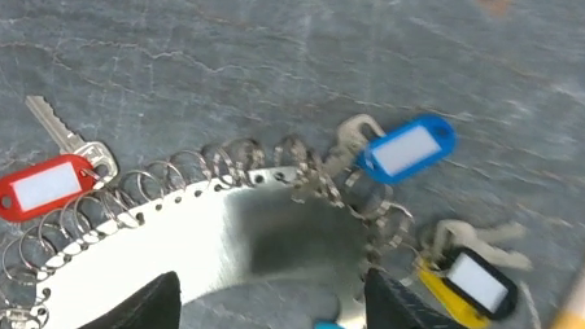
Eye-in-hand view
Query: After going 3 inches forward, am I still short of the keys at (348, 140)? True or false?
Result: true
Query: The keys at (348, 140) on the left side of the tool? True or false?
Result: false
